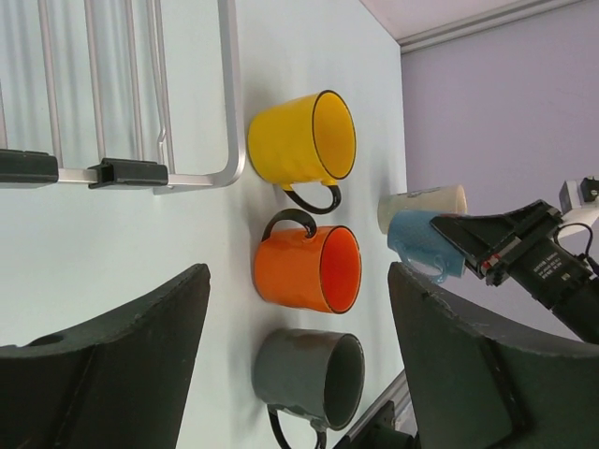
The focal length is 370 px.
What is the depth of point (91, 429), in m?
0.073
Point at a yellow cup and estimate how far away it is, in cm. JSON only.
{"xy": [300, 139], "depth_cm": 33.8}
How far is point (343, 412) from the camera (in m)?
0.369
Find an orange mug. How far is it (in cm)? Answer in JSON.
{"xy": [306, 268], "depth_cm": 33.9}
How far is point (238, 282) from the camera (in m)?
0.362
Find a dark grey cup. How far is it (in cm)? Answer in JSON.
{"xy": [309, 371], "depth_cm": 33.6}
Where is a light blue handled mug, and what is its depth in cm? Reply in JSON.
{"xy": [413, 238], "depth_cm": 47.0}
